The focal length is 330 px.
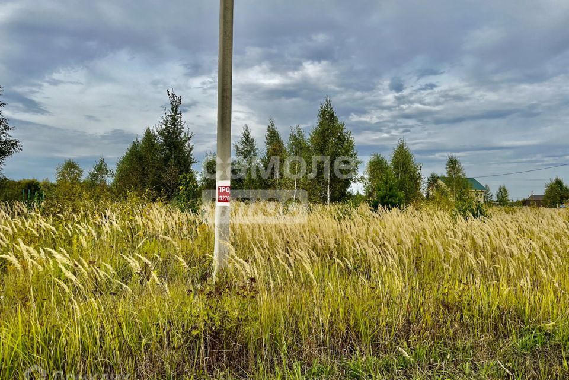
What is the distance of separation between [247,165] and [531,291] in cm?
2767

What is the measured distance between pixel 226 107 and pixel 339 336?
3166 millimetres

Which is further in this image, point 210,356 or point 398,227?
point 398,227

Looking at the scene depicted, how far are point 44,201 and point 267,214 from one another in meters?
6.26

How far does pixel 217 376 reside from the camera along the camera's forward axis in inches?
104

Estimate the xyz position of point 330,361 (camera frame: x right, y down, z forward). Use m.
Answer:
(0.40, 1.49, 2.82)

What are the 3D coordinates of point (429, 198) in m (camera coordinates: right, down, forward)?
(10.20, 0.60, 22.91)

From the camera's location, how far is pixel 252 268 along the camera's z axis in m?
3.83

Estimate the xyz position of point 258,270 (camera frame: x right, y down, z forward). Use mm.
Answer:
(-404, 1258, 5098)

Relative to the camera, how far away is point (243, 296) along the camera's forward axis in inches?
121

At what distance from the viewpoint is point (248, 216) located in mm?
9727

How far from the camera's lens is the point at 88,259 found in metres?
5.06

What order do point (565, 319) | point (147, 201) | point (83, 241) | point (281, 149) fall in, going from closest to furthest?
point (565, 319)
point (83, 241)
point (147, 201)
point (281, 149)

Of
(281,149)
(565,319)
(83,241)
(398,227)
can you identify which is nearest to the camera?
(565,319)

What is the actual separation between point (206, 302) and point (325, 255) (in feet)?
10.8

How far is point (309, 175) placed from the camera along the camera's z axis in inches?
696

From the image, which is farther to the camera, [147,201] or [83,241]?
[147,201]

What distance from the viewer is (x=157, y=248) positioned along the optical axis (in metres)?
6.13

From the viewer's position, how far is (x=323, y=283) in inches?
163

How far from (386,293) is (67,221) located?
23.4 ft

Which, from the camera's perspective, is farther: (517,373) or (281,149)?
(281,149)

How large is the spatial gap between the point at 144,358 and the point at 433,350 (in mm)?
2544

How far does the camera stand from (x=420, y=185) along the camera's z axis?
3033cm
